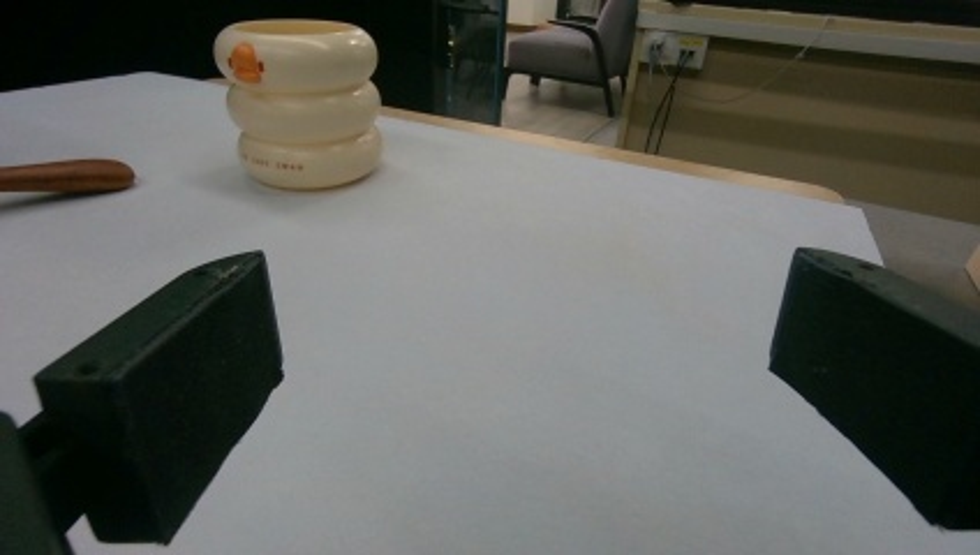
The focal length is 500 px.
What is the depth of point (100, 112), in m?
0.496
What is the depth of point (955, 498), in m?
0.062
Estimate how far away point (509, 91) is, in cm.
389.4
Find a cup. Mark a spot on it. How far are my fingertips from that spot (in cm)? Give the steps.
Where the fingertips would meet: pixel (528, 316), depth ≈ 11.2 cm
Cup: pixel (297, 63), depth ≈ 30.5 cm
Forward = object depth - fingertip depth = 30.5 - 11.2 = 19.3 cm
Right of the fingertips ≈ -12.6 cm
Down from the fingertips ≈ -14.0 cm
Total distance = √(forward² + right² + down²) = √(19.3² + (-12.6)² + (-14.0)²) = 27.0 cm
